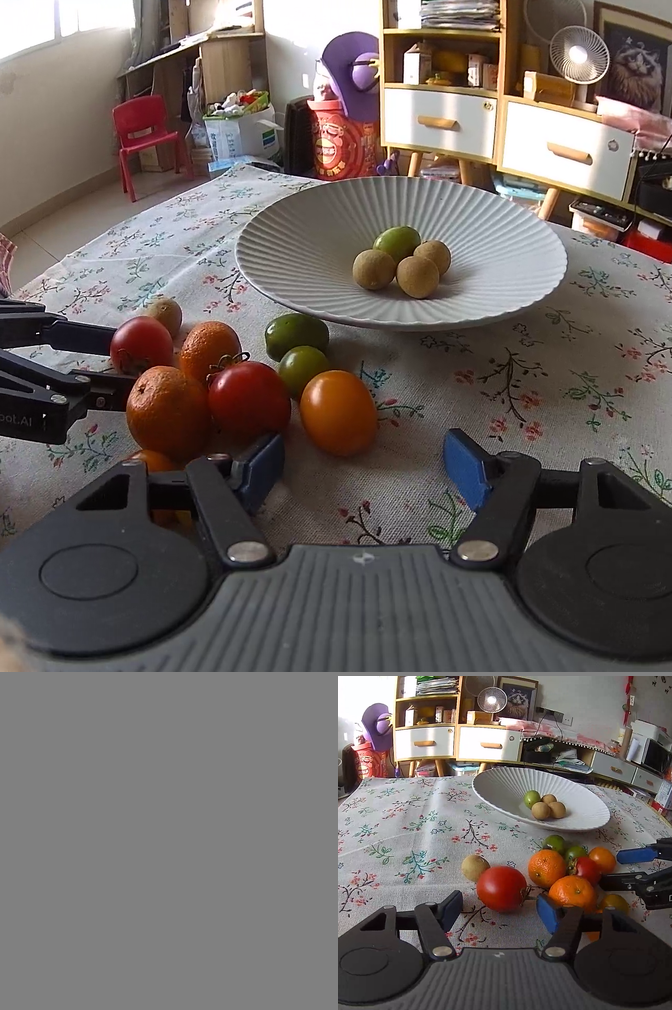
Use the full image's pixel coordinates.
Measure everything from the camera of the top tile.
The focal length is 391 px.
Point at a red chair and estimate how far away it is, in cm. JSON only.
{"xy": [145, 133], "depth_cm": 158.6}
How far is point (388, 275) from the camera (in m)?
0.231
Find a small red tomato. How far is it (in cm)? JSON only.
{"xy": [250, 397], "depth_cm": 15.2}
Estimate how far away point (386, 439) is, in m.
0.162
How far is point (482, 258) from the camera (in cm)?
24.8
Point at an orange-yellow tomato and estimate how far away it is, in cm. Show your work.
Pixel: (339, 413)
Opposite edges: (323, 372), (353, 455)
Size in the image = √((353 - 323)² + (455 - 372)²) = 88 px
Actual size ≈ 3.6 cm
Distance = focal length · actual size / size in the image = 391 · 3.6 / 88 = 16.0 cm
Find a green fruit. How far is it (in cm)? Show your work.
Pixel: (396, 243)
Opposite edges: (383, 232), (413, 251)
Size in the image = √((413 - 383)² + (251 - 232)²) = 36 px
Actual size ≈ 2.4 cm
Distance = focal length · actual size / size in the image = 391 · 2.4 / 36 = 26.1 cm
